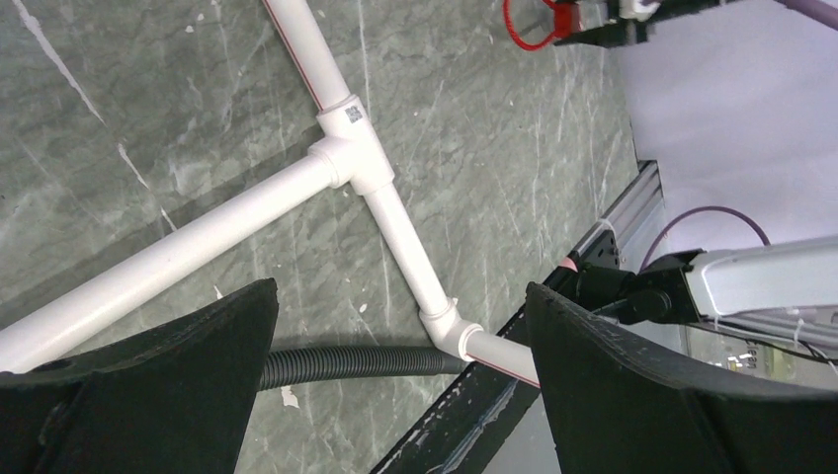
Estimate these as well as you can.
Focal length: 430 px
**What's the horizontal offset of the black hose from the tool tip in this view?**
67 mm left

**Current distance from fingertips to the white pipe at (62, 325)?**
around 179 mm

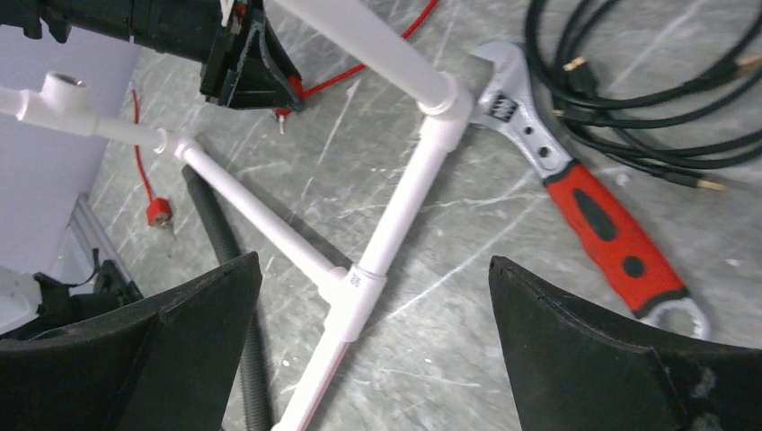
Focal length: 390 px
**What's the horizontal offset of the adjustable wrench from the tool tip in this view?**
164 mm right

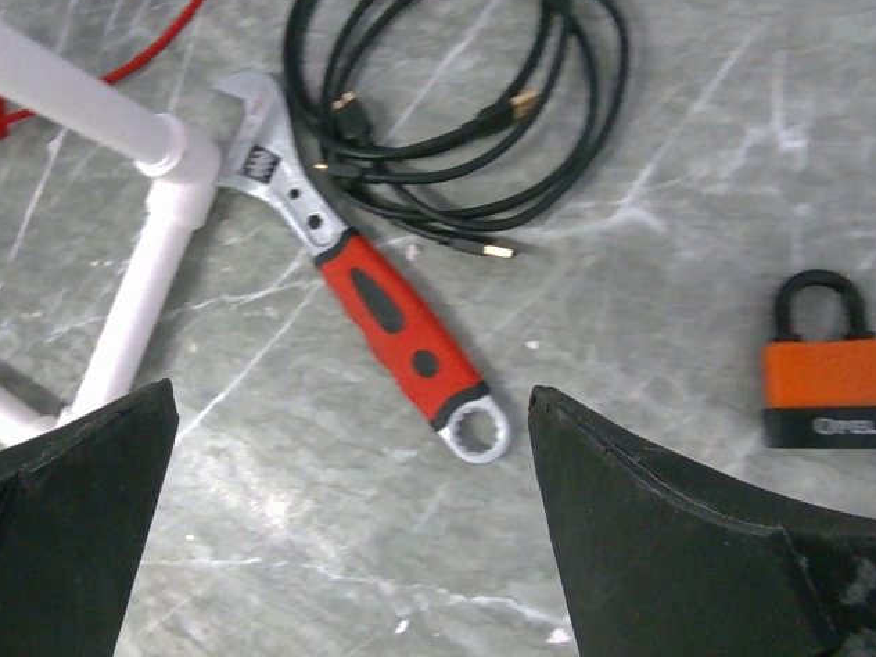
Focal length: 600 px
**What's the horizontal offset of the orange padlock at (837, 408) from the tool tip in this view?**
183 mm right

